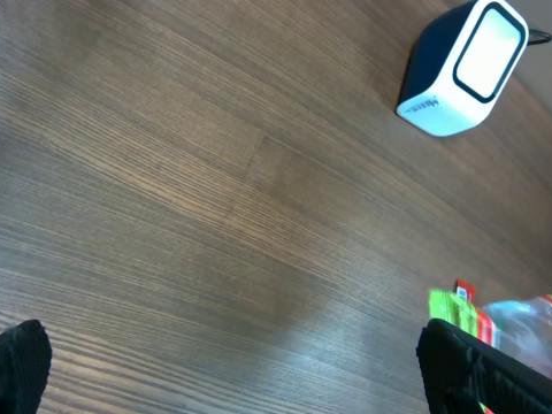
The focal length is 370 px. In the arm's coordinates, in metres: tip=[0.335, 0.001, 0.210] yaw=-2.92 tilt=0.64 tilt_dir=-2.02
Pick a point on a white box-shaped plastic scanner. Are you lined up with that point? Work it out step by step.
White box-shaped plastic scanner: pixel (472, 44)
Going straight down, the gripper lands at: (118, 256)
Gap right in the image ≈ 0.325 m
Gap up in the image ≈ 0.209 m
Image right, in the arm's axes = (cos(yaw), sin(yaw)) = (cos(-2.92), sin(-2.92)) = (-0.976, -0.220)
Image up, in the arm's axes = (-sin(yaw), cos(yaw)) = (0.220, -0.976)
Move = gap right × image right + gap up × image up = 0.325 × (-0.976, -0.220) + 0.209 × (0.220, -0.976) = (-0.271, -0.275) m
Target = tip + move = (0.335, 0.001) + (-0.271, -0.275) = (0.064, -0.274) m
Length of the move = √((-0.271)² + (-0.275)²) = 0.386 m
Lined up (within 0.02 m)? 0.386 ≥ 0.02, so no
